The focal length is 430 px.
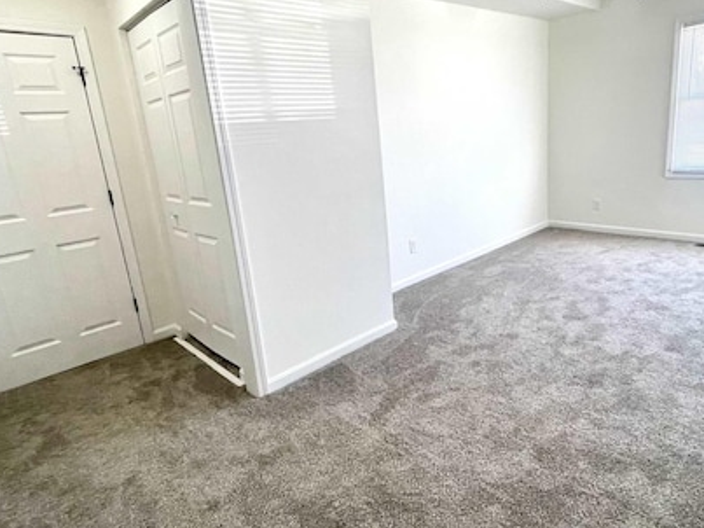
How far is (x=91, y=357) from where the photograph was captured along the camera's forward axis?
10.7 feet

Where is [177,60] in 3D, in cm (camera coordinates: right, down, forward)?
(-96, -116, 250)

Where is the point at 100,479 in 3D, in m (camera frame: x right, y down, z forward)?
(-1.09, 0.95, 2.08)

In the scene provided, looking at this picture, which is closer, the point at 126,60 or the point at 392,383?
the point at 392,383

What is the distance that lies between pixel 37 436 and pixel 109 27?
253 centimetres

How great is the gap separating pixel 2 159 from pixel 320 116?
1933 millimetres

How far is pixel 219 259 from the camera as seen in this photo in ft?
8.45

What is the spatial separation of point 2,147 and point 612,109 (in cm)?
537

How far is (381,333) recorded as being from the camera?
3.03m

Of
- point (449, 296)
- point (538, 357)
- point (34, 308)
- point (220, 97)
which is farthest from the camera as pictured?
point (449, 296)

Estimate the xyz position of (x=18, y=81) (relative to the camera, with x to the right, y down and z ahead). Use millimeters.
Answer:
(-1965, -1107, 2761)

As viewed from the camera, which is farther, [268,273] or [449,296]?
[449,296]

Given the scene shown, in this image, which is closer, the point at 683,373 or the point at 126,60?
the point at 683,373

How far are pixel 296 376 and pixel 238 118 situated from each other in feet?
4.87

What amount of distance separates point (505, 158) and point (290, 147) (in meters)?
3.15

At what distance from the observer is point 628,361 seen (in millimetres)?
2367

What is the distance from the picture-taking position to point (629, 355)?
7.92ft

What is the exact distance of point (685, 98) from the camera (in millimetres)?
3917

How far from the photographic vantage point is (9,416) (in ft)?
8.79

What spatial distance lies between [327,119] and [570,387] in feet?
6.60

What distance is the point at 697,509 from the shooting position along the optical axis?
4.73 ft

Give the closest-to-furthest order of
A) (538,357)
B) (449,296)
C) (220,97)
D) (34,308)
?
(220,97) < (538,357) < (34,308) < (449,296)

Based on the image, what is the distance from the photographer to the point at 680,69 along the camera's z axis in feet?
12.7
